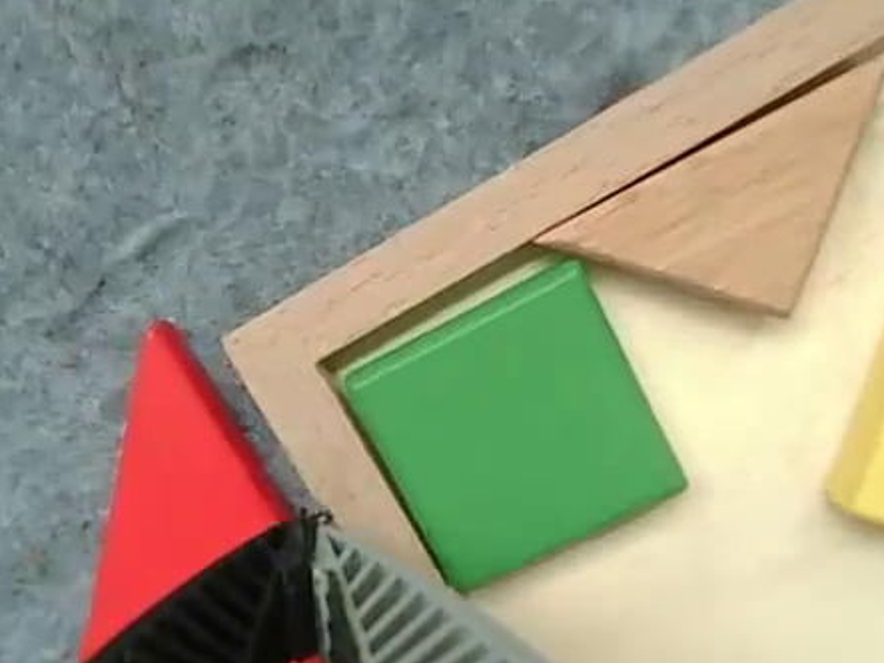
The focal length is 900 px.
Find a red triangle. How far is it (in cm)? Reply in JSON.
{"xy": [196, 494], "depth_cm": 13.1}
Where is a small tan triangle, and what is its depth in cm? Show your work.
Position in the image: (729, 220)
Edges: (709, 144), (794, 305)
Apparent size = sqrt((794 - 709)^2 + (305 - 144)^2) = 182 px
True size ≈ 2.4 cm
Distance from the camera = focal length * true size / apparent size = 900 * 2.4 / 182 = 11.9 cm
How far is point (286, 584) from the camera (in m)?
0.115
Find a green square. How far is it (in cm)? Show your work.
Position in the image: (507, 420)
Edges: (395, 488), (631, 370)
Apparent size = sqrt((631 - 395)^2 + (488 - 370)^2) = 264 px
True size ≈ 3.6 cm
Distance from the camera = focal length * true size / apparent size = 900 * 3.6 / 264 = 12.3 cm
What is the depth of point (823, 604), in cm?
13.3
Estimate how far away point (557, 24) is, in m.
0.123
